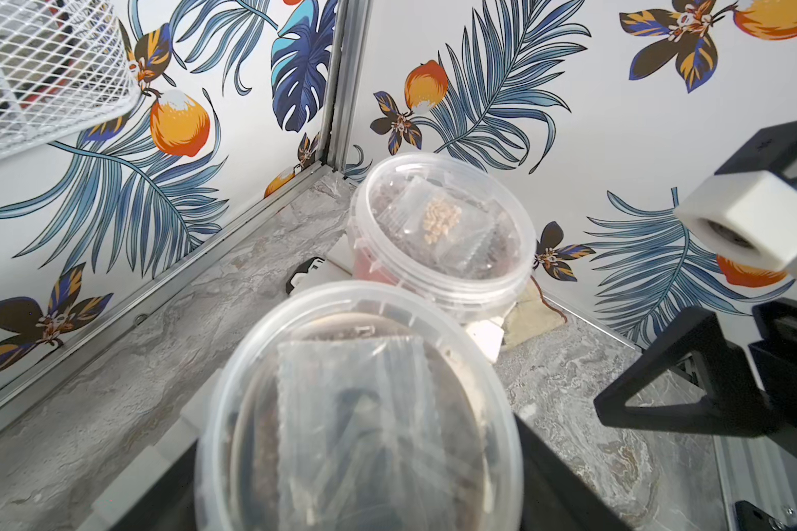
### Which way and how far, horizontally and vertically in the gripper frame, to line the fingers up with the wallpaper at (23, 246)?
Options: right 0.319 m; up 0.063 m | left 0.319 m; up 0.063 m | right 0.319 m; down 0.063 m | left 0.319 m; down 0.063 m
left 0.319 m; down 0.063 m

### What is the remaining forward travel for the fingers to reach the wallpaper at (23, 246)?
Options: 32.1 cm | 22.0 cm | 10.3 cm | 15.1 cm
22.0 cm

